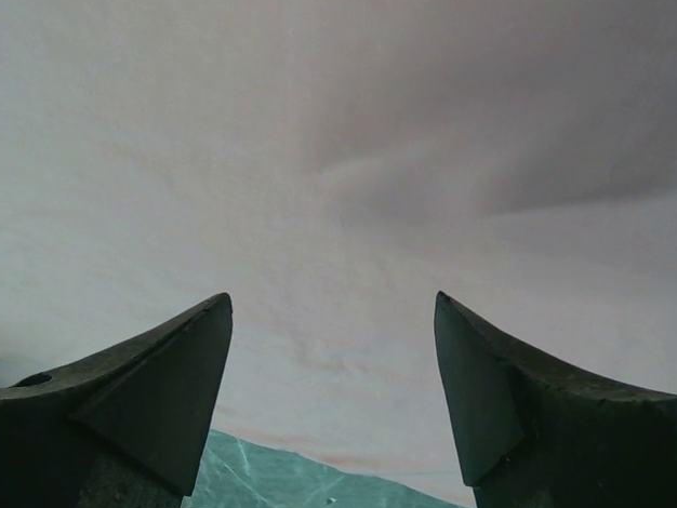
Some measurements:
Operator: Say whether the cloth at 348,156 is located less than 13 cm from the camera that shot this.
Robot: no
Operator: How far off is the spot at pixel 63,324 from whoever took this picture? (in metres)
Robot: 0.320
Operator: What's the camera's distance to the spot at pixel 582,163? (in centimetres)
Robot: 14.6
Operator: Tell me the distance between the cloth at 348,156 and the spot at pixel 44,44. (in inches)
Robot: 5.4
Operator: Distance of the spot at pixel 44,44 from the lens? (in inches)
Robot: 7.1
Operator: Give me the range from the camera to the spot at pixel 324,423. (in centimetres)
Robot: 30.2
